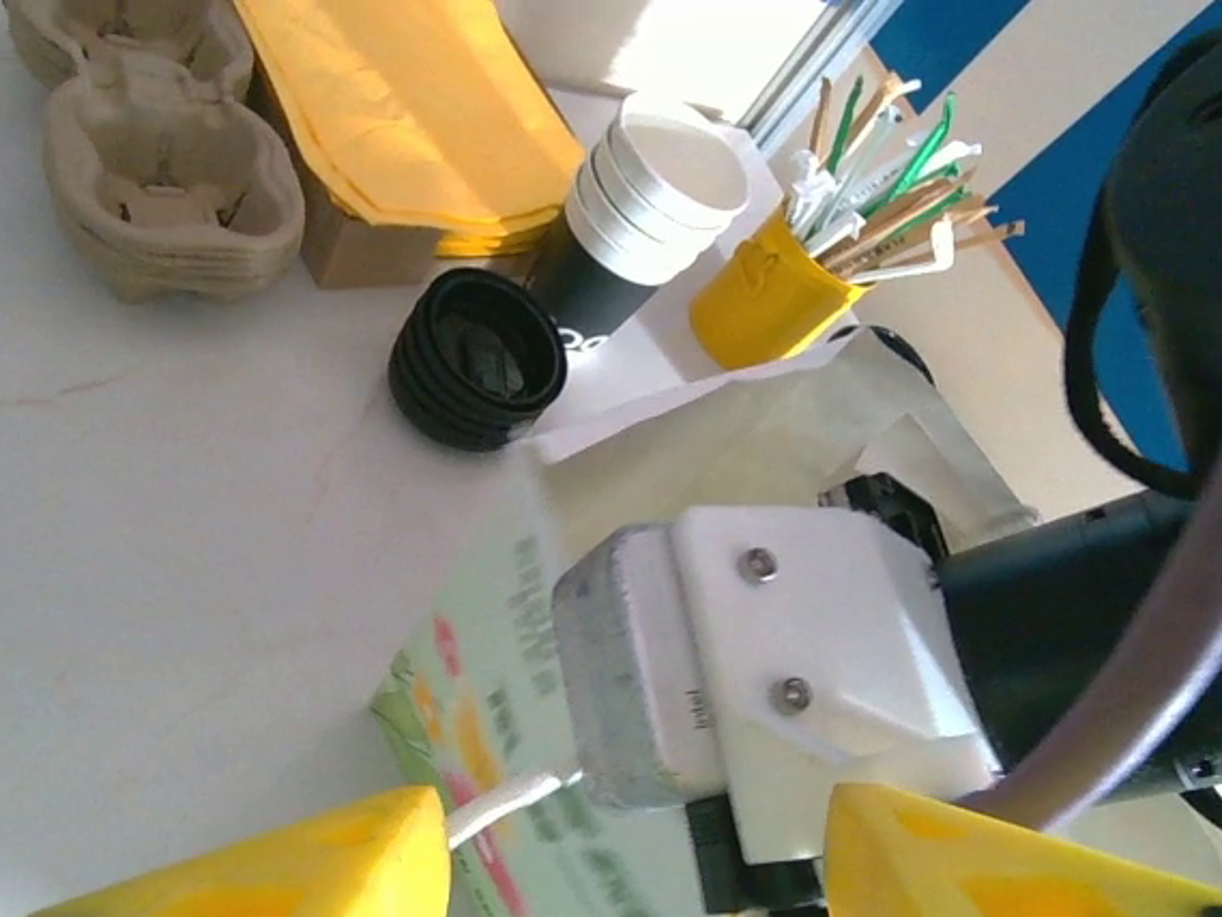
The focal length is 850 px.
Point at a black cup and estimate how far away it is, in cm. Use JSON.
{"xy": [479, 364], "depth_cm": 46.4}
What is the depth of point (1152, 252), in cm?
9.9
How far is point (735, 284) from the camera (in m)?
0.62
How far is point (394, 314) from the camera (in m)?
0.51
